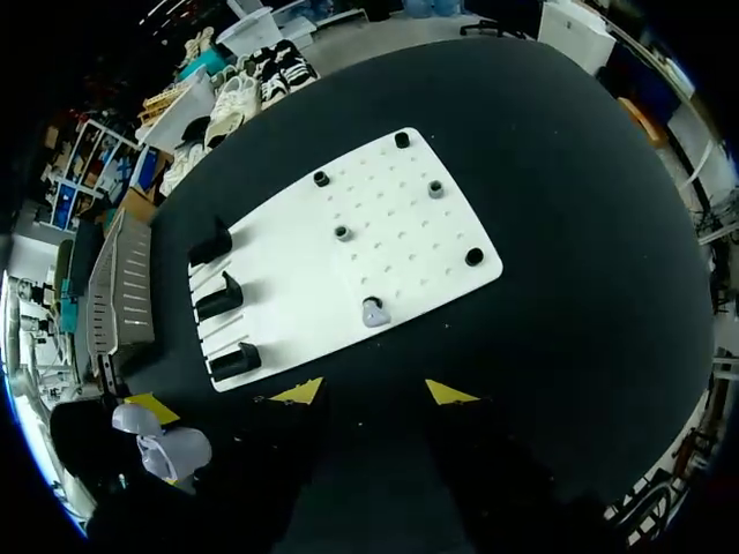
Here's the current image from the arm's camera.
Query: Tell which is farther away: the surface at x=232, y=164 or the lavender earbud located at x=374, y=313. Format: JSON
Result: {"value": "surface at x=232, y=164"}
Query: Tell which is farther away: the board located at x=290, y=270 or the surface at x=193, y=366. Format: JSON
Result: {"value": "surface at x=193, y=366"}
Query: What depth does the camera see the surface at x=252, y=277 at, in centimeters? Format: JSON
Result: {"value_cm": 20.9}
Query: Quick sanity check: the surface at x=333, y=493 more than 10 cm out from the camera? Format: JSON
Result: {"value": true}
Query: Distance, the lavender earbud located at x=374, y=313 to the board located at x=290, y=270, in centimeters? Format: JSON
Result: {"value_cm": 9.5}
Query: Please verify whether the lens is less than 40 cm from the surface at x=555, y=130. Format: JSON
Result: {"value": true}
